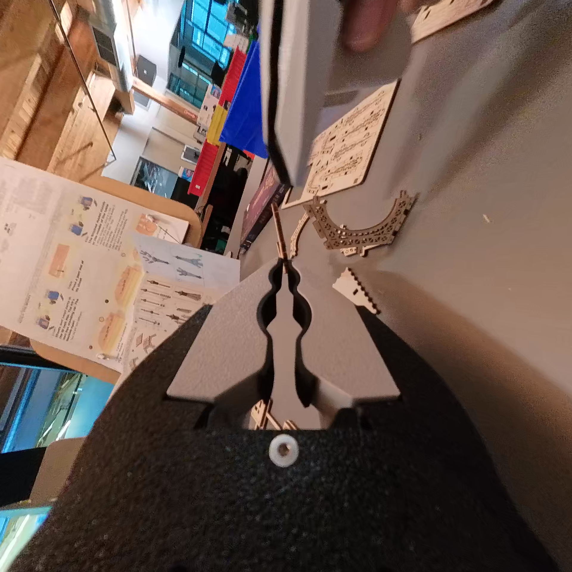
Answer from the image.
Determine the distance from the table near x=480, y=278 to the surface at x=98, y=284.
approx 52.2 cm
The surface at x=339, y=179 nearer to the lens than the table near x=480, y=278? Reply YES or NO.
NO.
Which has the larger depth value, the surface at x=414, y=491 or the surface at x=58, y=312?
The surface at x=58, y=312 is more distant.
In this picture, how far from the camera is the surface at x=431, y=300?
The surface at x=431, y=300 sits about 11.7 cm away.
